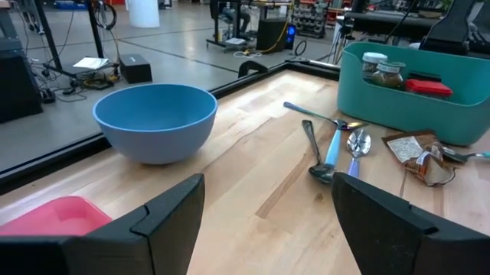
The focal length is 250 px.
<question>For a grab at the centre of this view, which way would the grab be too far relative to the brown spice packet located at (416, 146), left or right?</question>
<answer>left</answer>
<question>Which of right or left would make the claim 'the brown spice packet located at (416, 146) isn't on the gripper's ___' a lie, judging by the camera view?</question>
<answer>right</answer>
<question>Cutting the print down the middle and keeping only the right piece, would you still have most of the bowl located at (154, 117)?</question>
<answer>no</answer>
